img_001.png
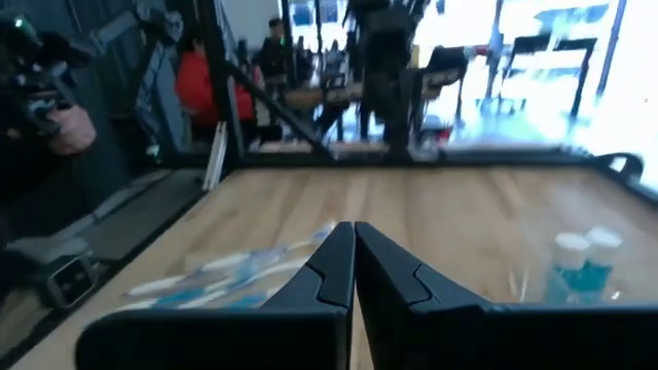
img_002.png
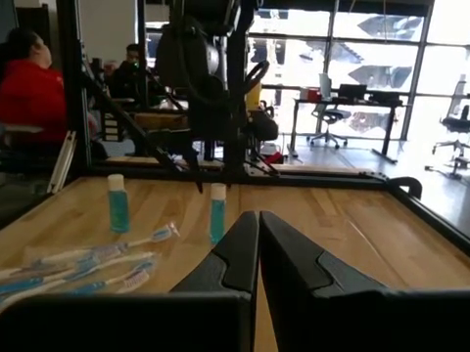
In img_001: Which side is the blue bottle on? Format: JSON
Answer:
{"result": "right"}
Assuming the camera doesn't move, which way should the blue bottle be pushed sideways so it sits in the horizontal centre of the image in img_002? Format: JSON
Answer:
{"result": "right"}
